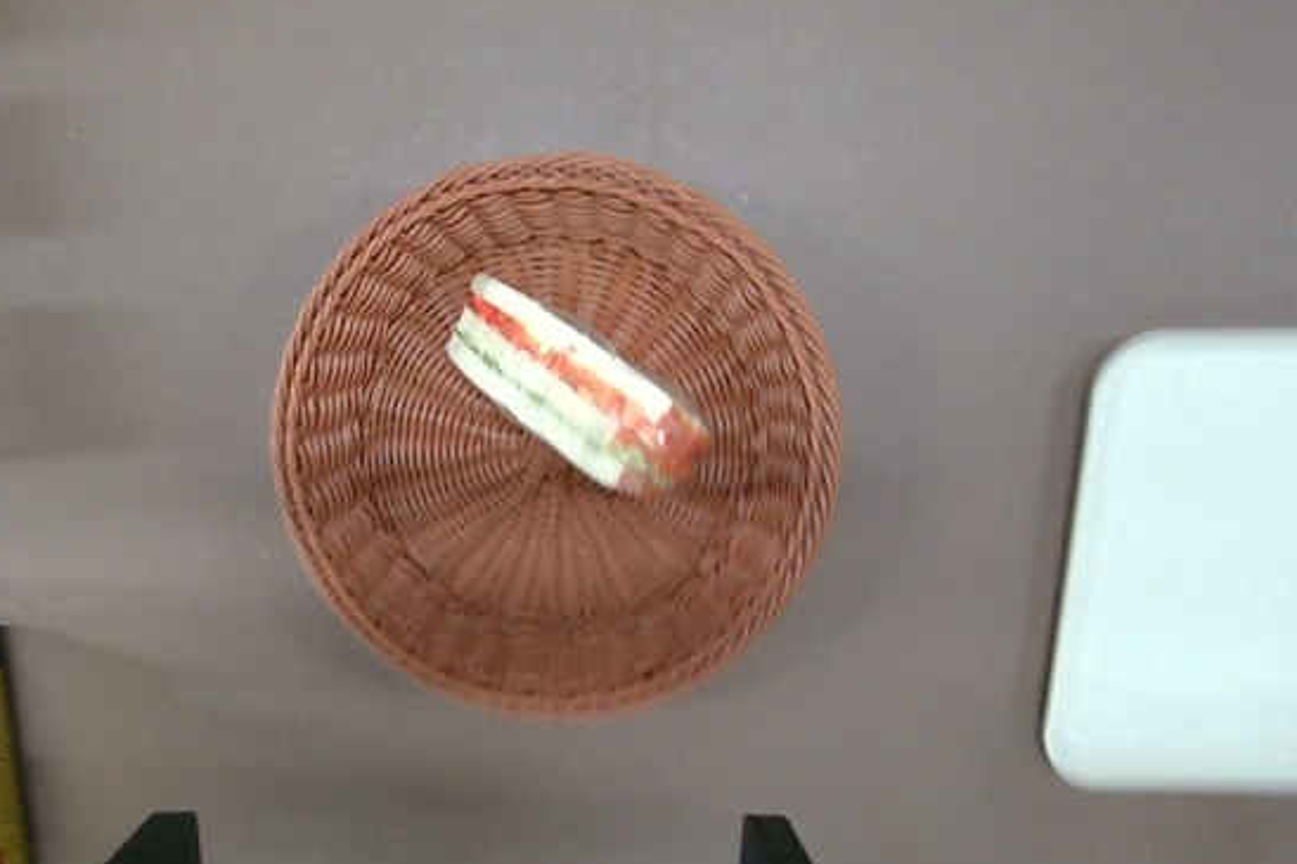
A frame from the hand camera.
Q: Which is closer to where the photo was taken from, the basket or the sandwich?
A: sandwich
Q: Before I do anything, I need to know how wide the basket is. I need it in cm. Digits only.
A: 28.6
